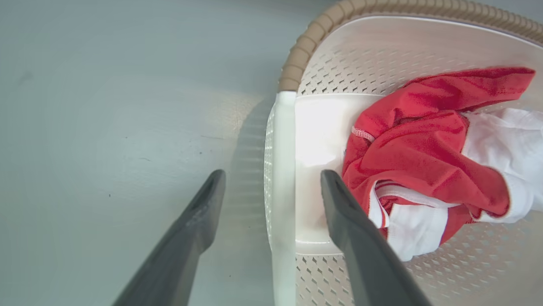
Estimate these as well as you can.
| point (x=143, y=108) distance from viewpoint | 22.0 cm |
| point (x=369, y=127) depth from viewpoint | 22.9 cm |
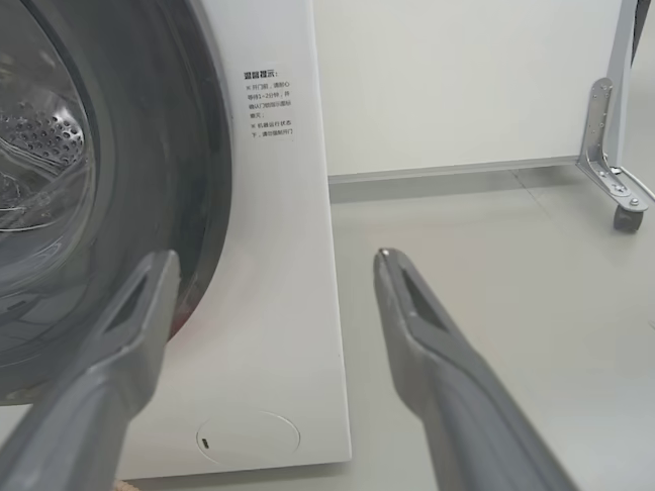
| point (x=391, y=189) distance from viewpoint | 119.8 cm |
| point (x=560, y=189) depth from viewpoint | 112.3 cm |
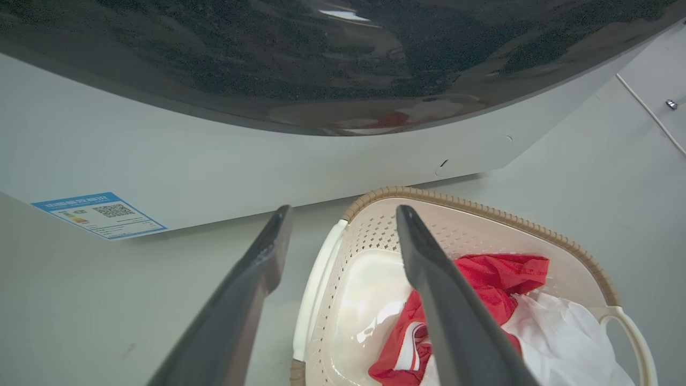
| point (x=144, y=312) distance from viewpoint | 30.6 cm |
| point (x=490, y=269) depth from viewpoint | 28.8 cm |
